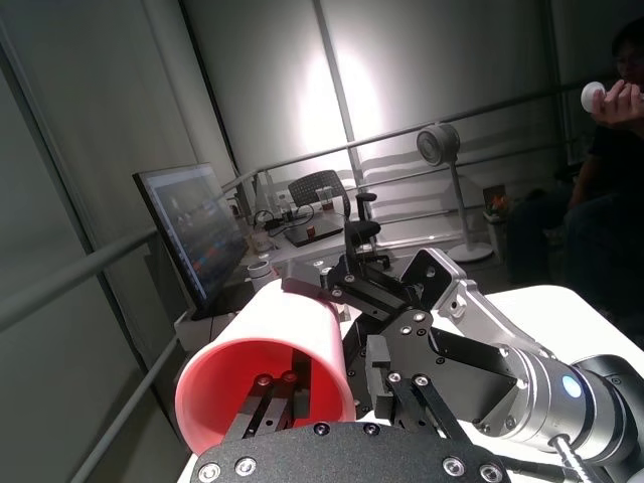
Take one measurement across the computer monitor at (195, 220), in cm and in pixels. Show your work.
Real size: about 35.7 cm
Endpoints: (171, 169), (224, 281)
Size in pixels = sqrt((224 - 171)^2 + (281 - 169)^2) = 124 px
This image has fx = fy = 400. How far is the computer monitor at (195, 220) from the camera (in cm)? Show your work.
Distance from the camera = focal length * real size / size in pixels = 400 * 35.7 / 124 = 115.2 cm
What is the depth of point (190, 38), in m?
2.906
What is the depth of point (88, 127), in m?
1.394
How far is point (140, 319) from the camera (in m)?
1.396
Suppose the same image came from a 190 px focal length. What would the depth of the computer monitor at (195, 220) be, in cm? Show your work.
Distance from the camera = focal length * real size / size in pixels = 190 * 35.7 / 124 = 54.7 cm
